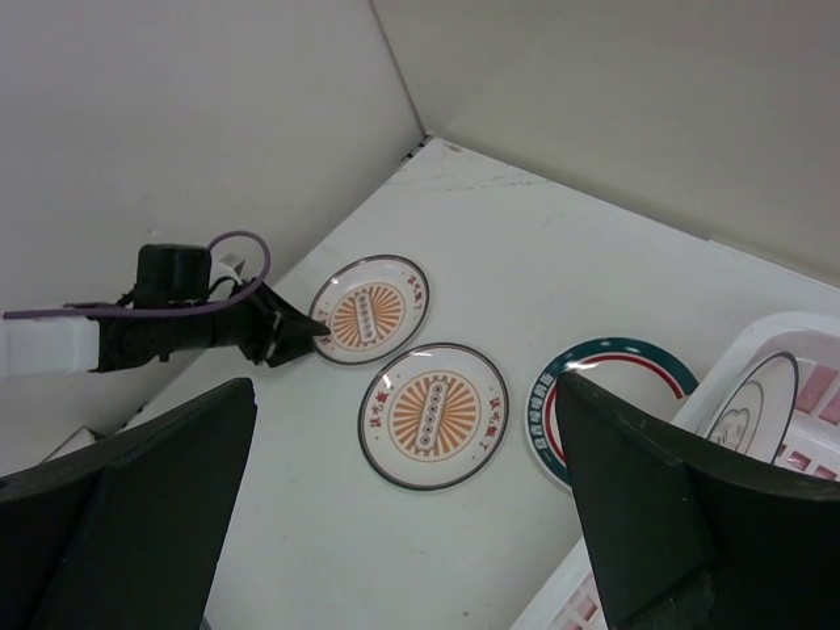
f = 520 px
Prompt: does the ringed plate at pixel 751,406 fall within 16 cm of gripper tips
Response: no

